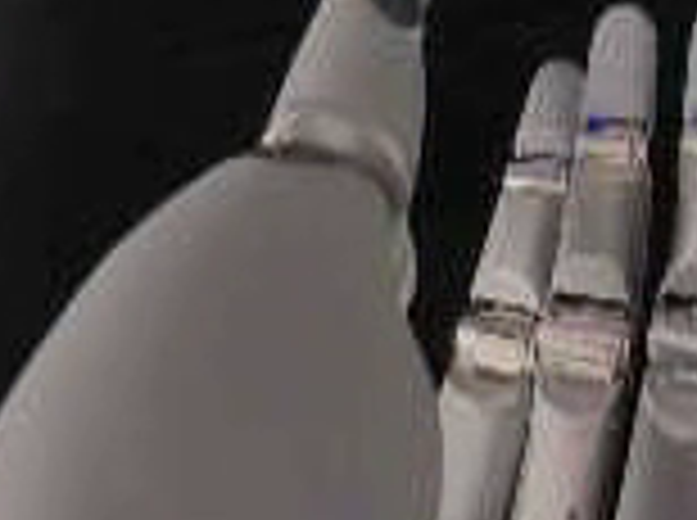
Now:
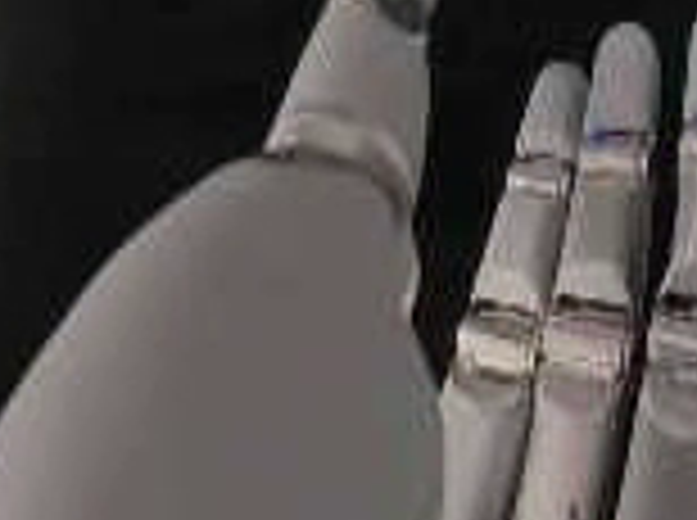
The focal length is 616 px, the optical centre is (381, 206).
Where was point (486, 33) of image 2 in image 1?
[474, 103]
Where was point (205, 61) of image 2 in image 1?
[201, 111]
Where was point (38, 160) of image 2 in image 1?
[31, 194]
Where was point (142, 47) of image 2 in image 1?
[139, 92]
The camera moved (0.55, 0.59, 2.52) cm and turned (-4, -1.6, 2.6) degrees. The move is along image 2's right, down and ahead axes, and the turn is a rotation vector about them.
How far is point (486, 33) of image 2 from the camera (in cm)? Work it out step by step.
Match in image 1: (474, 103)
Lens distortion: too large to triangulate
Depth by eye ~ 79.2 cm
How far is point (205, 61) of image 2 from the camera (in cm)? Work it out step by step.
Match in image 1: (201, 111)
Lens distortion: too large to triangulate
Depth by eye ~ 94.0 cm
